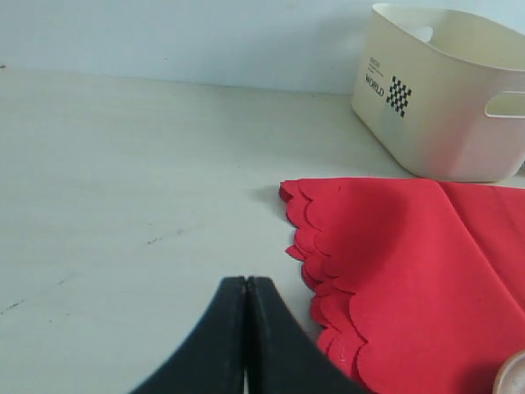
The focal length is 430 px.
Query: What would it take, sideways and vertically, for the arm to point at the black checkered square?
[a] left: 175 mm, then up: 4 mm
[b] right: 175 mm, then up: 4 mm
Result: b
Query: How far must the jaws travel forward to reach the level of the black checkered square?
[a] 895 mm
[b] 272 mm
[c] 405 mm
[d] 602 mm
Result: c
